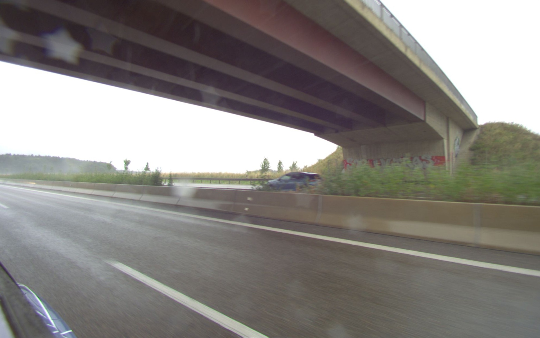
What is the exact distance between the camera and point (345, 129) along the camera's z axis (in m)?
25.2

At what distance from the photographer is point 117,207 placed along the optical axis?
1243 cm

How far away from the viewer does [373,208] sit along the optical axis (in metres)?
6.82

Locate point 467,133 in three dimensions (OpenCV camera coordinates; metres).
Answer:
(22.35, -3.71, 31.12)

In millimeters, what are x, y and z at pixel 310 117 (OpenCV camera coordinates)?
(3342, -3641, 20998)

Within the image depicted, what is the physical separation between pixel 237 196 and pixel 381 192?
479cm

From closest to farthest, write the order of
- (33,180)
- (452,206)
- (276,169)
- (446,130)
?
(452,206)
(446,130)
(33,180)
(276,169)

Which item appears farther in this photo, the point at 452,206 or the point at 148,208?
the point at 148,208

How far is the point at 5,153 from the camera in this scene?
392cm

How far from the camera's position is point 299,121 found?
24.4 meters

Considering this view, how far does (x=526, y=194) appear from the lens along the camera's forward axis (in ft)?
18.2

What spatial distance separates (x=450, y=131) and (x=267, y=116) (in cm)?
1802

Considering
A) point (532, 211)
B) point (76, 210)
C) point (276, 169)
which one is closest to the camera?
point (532, 211)

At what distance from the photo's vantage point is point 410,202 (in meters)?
6.33

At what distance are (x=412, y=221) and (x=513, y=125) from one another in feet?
107

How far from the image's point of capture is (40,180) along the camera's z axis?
30.7 metres

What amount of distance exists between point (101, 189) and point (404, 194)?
717 inches

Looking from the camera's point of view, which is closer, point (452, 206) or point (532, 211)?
point (532, 211)

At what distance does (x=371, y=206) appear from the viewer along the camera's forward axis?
6.85 meters

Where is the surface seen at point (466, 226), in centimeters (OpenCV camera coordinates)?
(400, 112, 561)

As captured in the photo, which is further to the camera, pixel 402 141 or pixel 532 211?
pixel 402 141

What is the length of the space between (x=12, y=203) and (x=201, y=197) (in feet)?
38.0

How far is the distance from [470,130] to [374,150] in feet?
38.8
